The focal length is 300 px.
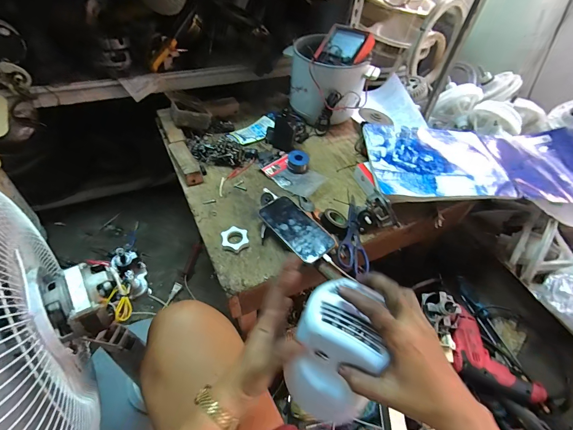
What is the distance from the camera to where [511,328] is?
74.3cm

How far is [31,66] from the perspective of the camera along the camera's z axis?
72.9cm

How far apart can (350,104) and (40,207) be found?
987 mm

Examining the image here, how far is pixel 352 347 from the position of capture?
311 mm

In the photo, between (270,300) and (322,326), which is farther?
(270,300)

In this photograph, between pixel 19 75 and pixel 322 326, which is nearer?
pixel 322 326

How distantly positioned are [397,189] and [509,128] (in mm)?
481

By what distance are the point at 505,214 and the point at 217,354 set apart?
845 millimetres

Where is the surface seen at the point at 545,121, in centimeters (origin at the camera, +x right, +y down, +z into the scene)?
(73.5, -26.5, 86.5)

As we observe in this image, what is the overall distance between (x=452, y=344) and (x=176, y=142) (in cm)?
79.6

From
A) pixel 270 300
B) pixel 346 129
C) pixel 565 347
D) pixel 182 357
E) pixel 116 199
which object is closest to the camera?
pixel 270 300

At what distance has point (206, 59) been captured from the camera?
94.5 centimetres

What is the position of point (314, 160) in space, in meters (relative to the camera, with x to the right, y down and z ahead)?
(0.073, -0.144, 0.797)

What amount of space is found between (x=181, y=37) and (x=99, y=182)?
53.9 cm

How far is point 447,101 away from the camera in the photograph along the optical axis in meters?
0.955

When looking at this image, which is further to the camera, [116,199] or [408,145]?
[116,199]

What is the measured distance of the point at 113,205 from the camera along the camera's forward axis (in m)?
1.069

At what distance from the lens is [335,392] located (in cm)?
35.2

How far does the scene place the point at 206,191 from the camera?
0.703 meters

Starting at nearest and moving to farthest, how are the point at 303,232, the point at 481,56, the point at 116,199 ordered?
the point at 303,232 → the point at 116,199 → the point at 481,56

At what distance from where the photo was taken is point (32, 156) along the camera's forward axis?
857 mm

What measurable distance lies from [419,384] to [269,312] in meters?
0.164

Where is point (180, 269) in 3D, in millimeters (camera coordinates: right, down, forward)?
(-326, 167, 933)
